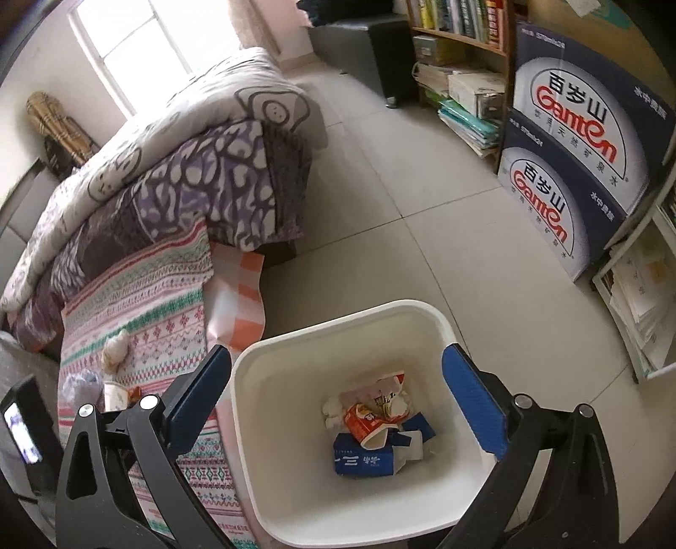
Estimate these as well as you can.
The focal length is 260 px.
Q: How far is the tiled floor at column 423, row 190 from where the picture was taken (m)? Tell me briefly.
A: Looks like 0.658 m.
Q: Can you tell me whether the spot at pixel column 435, row 286 or the striped cover at column 140, row 304 is closer to the camera? Tell me briefly.
A: The striped cover at column 140, row 304 is closer.
Q: The spot at pixel column 269, row 262 — depth (m)? Tell me briefly.
A: About 0.635 m.
Q: Depth check: is the spot at pixel column 188, row 329 in front of the spot at pixel column 459, row 158 from the camera's point of view? Write 1 for yes and 0 for no.
A: 1
Q: Work out whether the spot at pixel column 265, row 354 or the spot at pixel column 479, row 179 is the more distant one. Tell me briefly.
A: Farther: the spot at pixel column 479, row 179
Q: depth from camera for the spot at pixel column 231, row 343
(in m) Tell me briefly.
A: About 0.284 m.
Q: Say how far the striped cover at column 140, row 304 is from the tiled floor at column 423, row 190. (in m) Tell me briefly.
A: The distance is about 0.702 m.
